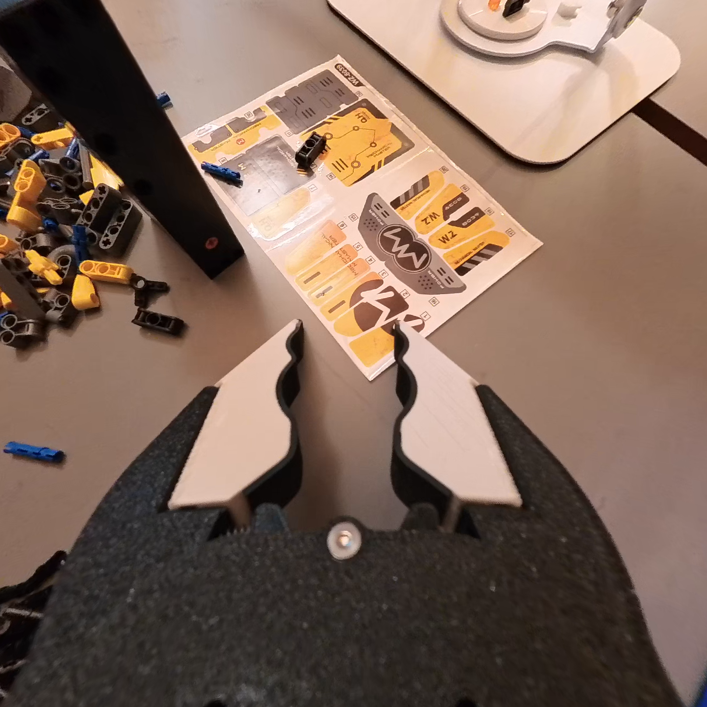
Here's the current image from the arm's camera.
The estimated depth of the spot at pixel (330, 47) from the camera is 21 cm.
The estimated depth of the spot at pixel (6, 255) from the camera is 16 cm.
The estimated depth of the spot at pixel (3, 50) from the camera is 7 cm.
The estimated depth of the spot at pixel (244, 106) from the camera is 19 cm.
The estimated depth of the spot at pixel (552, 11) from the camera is 21 cm.
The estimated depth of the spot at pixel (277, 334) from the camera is 12 cm.
